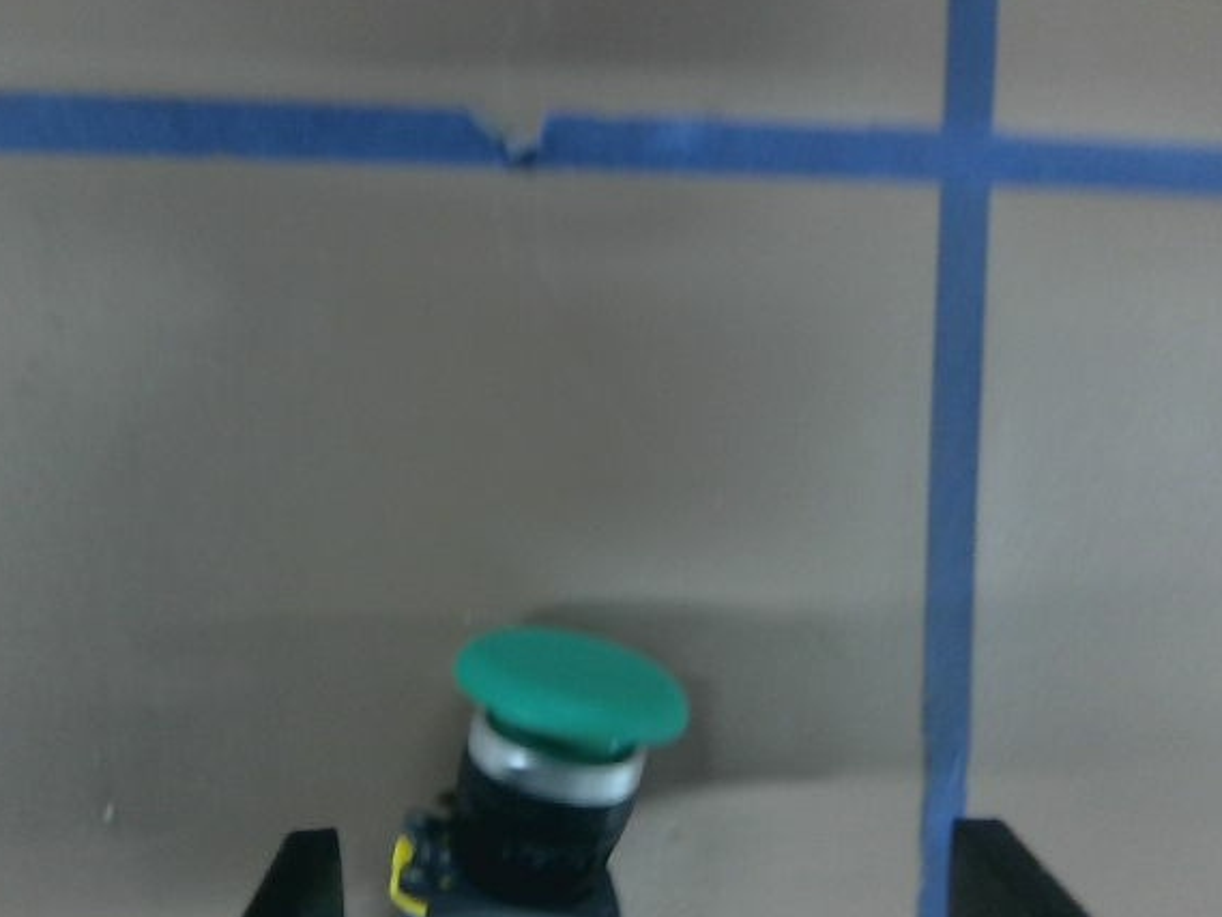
The green-capped button seen at (576, 692) — real length in centimeters? Reply in plain English. Along its longest axis, the green-capped button seen at (576, 692) measures 4.4cm.
Give the depth of the green-capped button seen at (576, 692) relative to the camera. (in centimeters) Reply in plain English. In this image, the depth of the green-capped button seen at (576, 692) is roughly 17.7cm.
